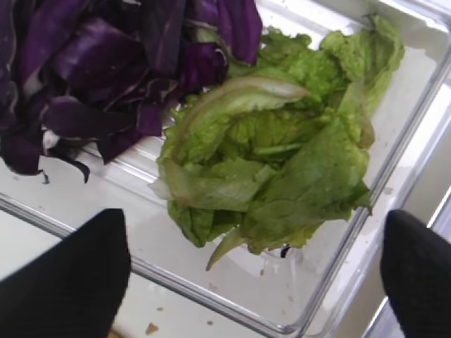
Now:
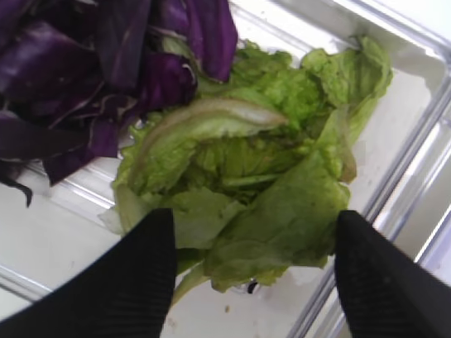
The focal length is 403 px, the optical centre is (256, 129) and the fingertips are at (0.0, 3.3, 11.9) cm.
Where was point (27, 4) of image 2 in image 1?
[86, 2]
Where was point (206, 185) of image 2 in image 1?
[239, 156]
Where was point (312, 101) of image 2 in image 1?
[332, 78]
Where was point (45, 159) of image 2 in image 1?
[99, 140]
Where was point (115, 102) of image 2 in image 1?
[158, 86]
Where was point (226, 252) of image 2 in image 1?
[260, 213]
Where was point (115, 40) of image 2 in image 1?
[157, 31]
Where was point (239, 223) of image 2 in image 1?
[270, 186]
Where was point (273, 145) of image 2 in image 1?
[298, 115]
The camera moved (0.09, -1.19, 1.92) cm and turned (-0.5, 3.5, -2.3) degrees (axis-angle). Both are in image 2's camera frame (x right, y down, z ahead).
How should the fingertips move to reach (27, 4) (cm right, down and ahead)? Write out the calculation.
Same point in image 1: (86, 2)
Lens distortion: small
Without the rotation = (86, 2) rotated by (0.5, -3.5, 2.3) degrees = (61, -13)
Parallax in x = 61 - 27 = 34 px
Pixels from centre = 61 - 256 = -195 px
Depth = (focal length * move right - pixels from centre * move ahead) / parallax = (403 * 0.09 - (-195) * 1.92) / 34 = (36.27 - (-374.4)) / 34 = 410.67 / 34 = 12.1 cm
Right of the camera = (x - centre x) * depth / focal length = (27 - 256) * 12.1 / 403 = -6.9 cm
Down from the camera = (y - centre y) * depth / focal length = (4 - 129) * 12.1 / 403 = -3.8 cm
Offset = (right, down, depth) - fingertips = (-6.9, -3.8, 12.1) - (0.0, 3.3, 11.9) = (-6.9, -7.1, 0.2) cm
Is that point where the fingertips would close? no
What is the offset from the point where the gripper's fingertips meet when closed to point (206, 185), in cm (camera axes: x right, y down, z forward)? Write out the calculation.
Same point in image 1: (239, 156)
Lens distortion: small
Without the rotation = (239, 156) rotated by (0.5, -3.5, 2.3) degrees = (213, 151)
Parallax in y = 151 - 185 = -34 px
Pixels from centre = 151 - 129 = 22 px
Depth = (focal length * move down - pixels from centre * move ahead) / parallax = (403 * (-1.19) - 22 * 1.92) / (-34) = (-479.57 - 42.24) / (-34) = -521.81 / (-34) = 15.3 cm
Right of the camera = (x - centre x) * depth / focal length = (206 - 256) * 15.3 / 403 = -1.9 cm
Down from the camera = (y - centre y) * depth / focal length = (185 - 129) * 15.3 / 403 = 2.1 cm
Offset = (right, down, depth) - fingertips = (-1.9, 2.1, 15.3) - (0.0, 3.3, 11.9) = (-1.9, -1.2, 3.4) cm
Is that point where the fingertips would close? no
